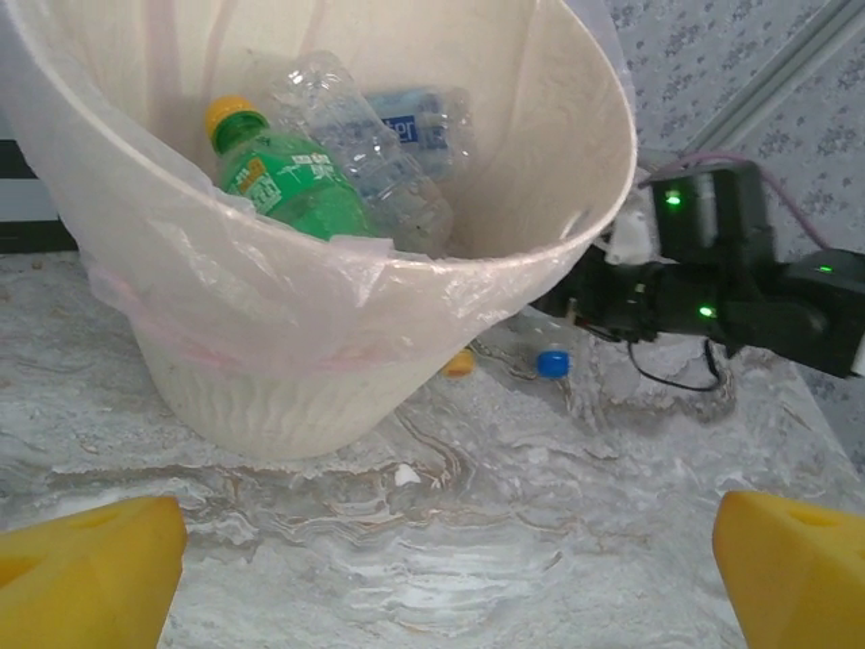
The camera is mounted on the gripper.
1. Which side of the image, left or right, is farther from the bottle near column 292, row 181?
Right.
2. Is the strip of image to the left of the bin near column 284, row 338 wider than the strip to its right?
No.
